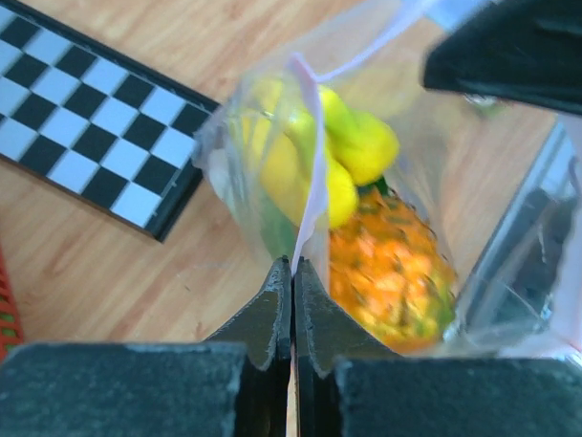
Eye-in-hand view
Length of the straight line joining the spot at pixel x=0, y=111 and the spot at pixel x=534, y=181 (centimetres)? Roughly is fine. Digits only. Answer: 61
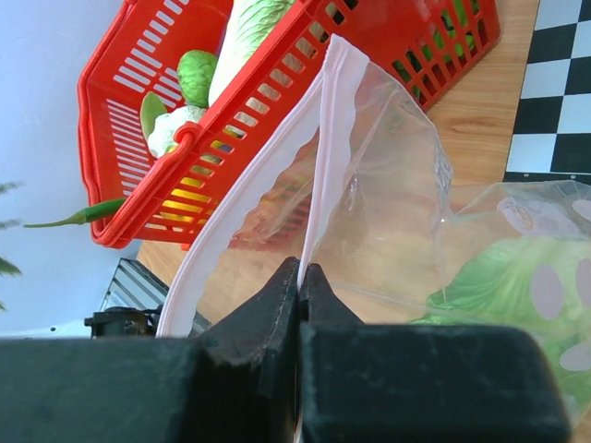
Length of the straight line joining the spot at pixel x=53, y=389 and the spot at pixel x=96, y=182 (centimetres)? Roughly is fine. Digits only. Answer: 45
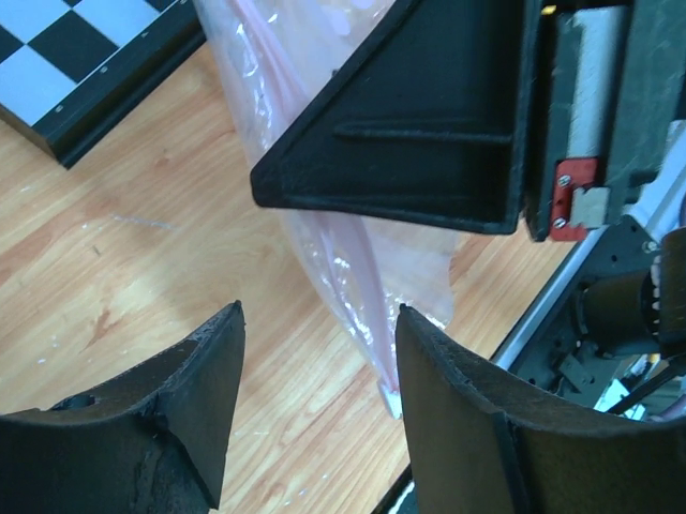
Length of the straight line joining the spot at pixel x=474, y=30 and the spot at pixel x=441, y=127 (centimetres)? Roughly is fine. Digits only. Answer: 2
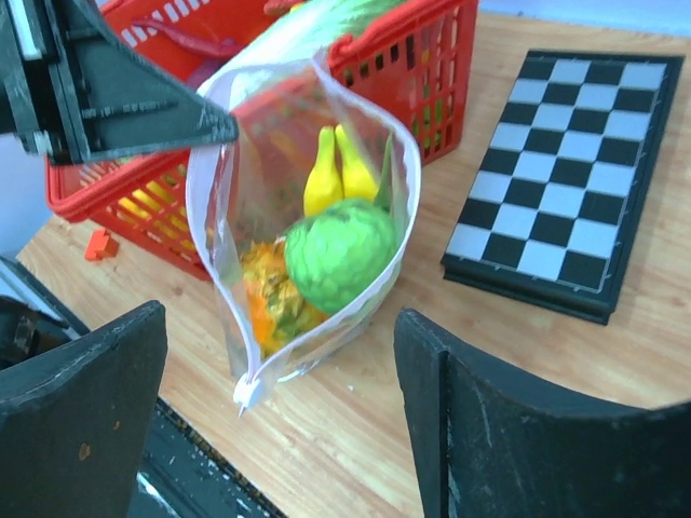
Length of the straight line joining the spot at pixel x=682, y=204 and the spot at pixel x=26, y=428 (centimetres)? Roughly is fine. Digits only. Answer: 58
